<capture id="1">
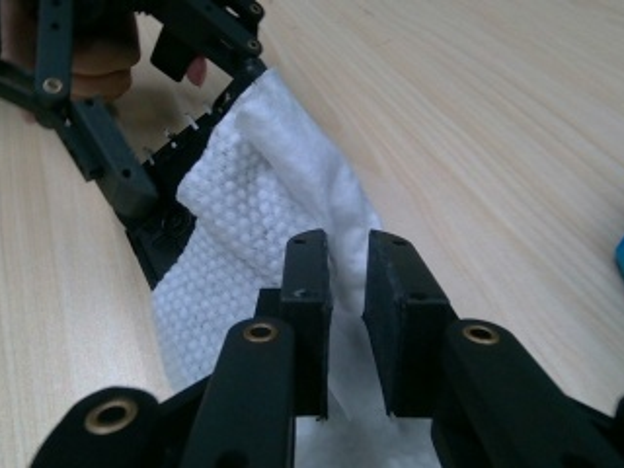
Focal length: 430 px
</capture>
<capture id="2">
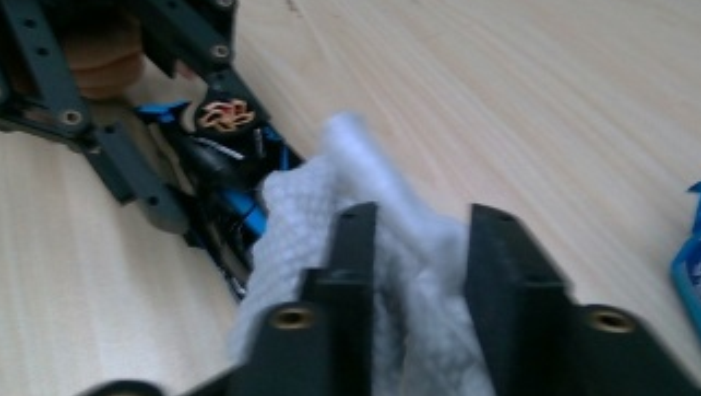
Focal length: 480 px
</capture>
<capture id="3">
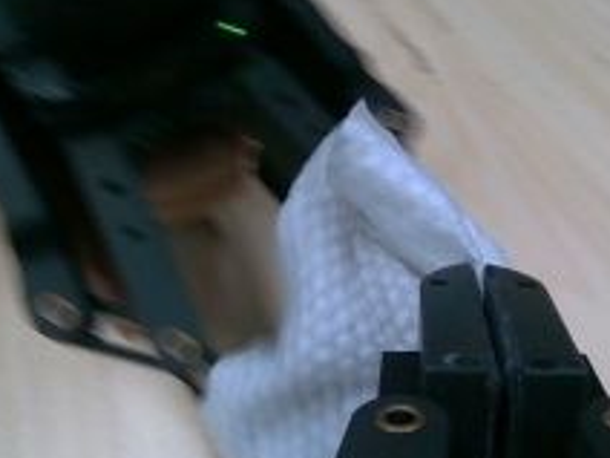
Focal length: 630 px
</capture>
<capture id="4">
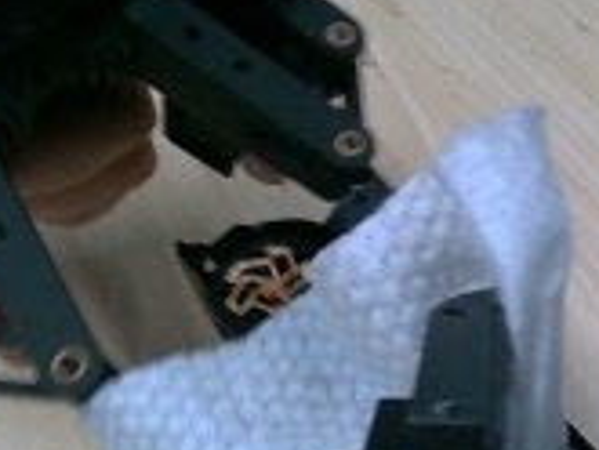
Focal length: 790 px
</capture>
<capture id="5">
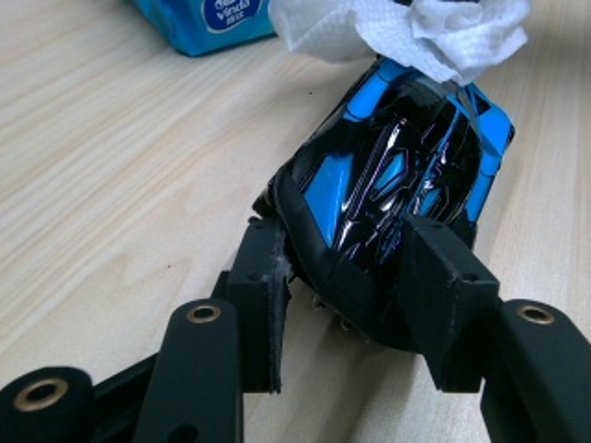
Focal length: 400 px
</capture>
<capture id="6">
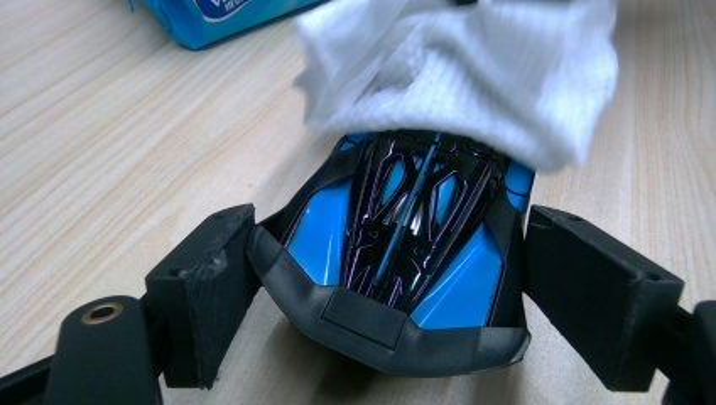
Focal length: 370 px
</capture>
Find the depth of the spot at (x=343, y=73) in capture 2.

28.1 cm

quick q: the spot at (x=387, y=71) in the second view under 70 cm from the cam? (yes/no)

Yes

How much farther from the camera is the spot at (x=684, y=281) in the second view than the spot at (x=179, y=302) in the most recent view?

10.9 cm

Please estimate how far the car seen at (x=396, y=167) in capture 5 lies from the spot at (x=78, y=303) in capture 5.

11.3 cm

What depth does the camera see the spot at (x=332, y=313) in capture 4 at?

10.7 cm

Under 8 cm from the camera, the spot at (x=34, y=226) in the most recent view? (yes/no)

No

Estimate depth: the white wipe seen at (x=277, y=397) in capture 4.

10.8 cm

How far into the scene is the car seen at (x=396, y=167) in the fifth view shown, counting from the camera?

10.2 cm

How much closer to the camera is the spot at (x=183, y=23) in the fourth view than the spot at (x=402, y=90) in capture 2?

11.9 cm

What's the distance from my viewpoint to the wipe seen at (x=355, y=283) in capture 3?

10.5 cm

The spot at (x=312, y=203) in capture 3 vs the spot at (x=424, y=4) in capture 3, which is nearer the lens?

The spot at (x=312, y=203) in capture 3

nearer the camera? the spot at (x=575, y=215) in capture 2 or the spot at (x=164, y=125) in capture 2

The spot at (x=164, y=125) in capture 2

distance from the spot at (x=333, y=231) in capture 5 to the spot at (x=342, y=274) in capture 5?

1.0 cm

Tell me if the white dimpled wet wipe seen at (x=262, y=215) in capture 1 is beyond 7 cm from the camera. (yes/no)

Yes

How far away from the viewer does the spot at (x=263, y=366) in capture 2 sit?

5.8 cm

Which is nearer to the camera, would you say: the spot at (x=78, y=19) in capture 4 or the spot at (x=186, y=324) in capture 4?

The spot at (x=78, y=19) in capture 4

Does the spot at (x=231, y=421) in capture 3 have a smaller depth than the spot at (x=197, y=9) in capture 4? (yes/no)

Yes

